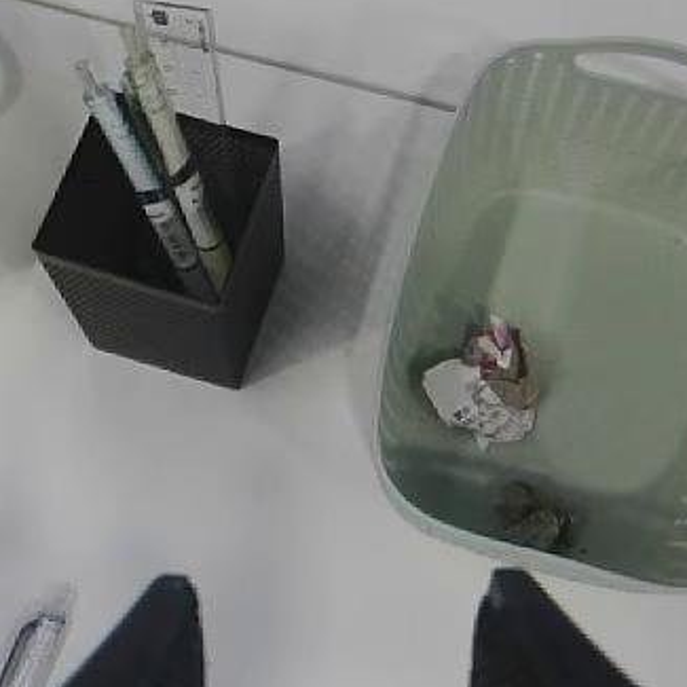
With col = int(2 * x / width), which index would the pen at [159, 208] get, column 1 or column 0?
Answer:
column 0
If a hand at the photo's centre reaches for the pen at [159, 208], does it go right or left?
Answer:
left
